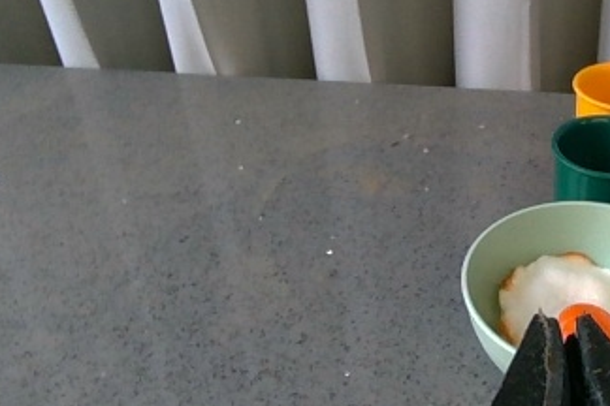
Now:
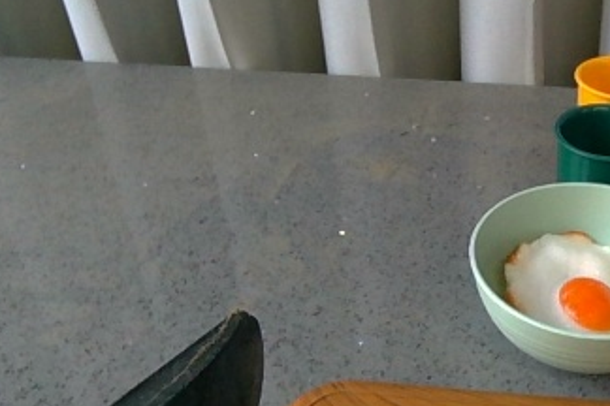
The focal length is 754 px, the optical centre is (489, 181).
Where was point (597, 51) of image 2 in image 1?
[596, 57]
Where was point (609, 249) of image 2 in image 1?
[609, 271]
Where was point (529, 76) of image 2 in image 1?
[526, 81]
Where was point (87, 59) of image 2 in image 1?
[67, 65]
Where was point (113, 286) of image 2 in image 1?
[87, 312]
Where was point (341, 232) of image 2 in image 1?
[328, 251]
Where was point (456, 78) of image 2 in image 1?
[450, 83]
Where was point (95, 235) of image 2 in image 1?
[69, 256]
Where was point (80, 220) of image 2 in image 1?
[54, 240]
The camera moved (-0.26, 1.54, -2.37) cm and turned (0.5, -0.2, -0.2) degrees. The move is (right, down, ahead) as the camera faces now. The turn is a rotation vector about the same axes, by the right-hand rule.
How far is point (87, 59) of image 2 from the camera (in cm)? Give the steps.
Match in image 1: (67, 65)
Lens distortion: small
With the camera's turn undone = (67, 65) rotated by (-0.5, 0.2, 0.2) degrees = (71, 70)
Parallax in x = 71 - 87 = -16 px
Pixels from centre = 71 - 489 = -418 px
Depth = (focal length × move right - pixels from centre × move ahead) / parallax = (754 × (-0.26) - (-418) × (-2.37)) / (-16) = (-196.04 - 990.66) / (-16) = -1186.7 / (-16) = 74.2 cm
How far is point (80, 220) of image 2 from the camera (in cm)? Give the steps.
Match in image 1: (54, 240)
Lens distortion: small
With the camera's turn undone = (54, 240) rotated by (-0.5, 0.2, 0.2) degrees = (57, 245)
Parallax in y = 245 - 220 = 25 px
Pixels from centre = 245 - 181 = 64 px
Depth = (focal length × move down - pixels from centre × move ahead) / parallax = (754 × 1.54 - 64 × (-2.37)) / 25 = (1161.16 - (-151.68)) / 25 = 1312.84 / 25 = 52.5 cm
